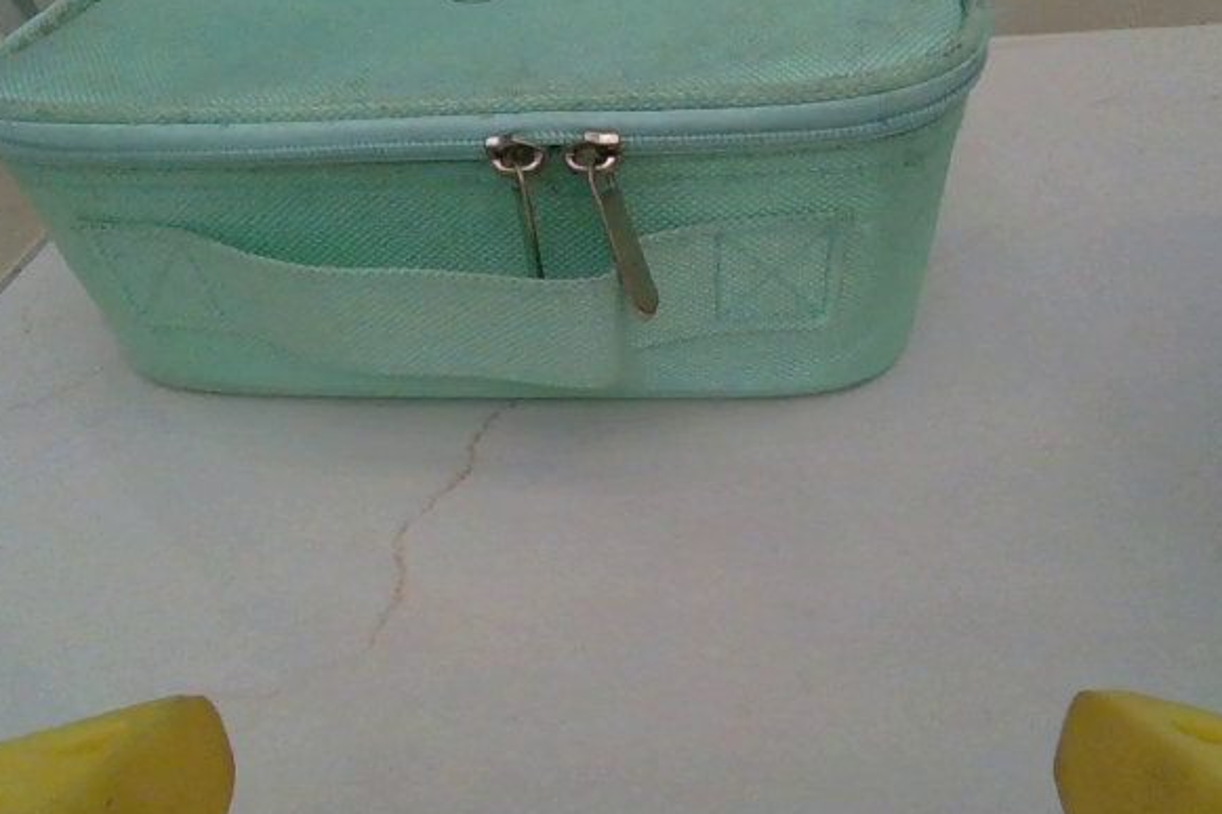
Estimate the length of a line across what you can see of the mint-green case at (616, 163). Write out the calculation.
Actual span ≈ 22.5 cm
Edges: (3, 163), (949, 163)
Span in pixels = 949 - 3 = 946 px
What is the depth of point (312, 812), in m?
0.165
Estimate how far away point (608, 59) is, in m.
0.188
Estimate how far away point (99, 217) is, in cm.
20.3
